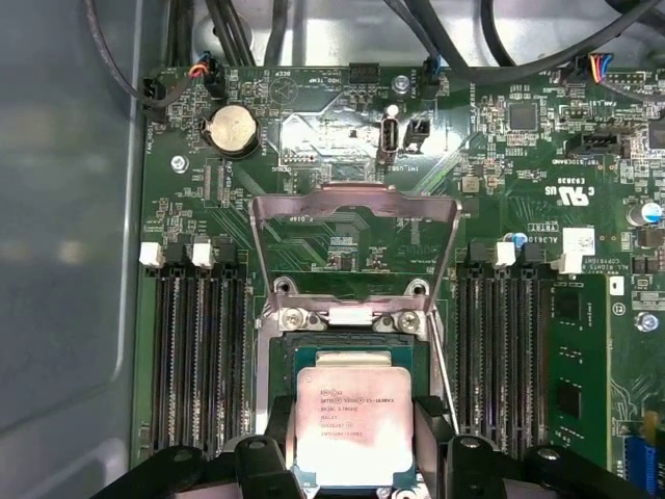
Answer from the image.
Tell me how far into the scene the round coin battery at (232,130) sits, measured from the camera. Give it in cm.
Roughly 17.2 cm from the viewpoint.

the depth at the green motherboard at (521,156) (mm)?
It's 173 mm away.

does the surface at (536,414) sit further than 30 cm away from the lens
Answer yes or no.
No

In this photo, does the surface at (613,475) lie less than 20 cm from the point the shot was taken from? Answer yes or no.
Yes

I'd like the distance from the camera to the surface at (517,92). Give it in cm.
The depth is 17.5 cm.

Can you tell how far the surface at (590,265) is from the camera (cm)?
Maybe 16.9 cm.

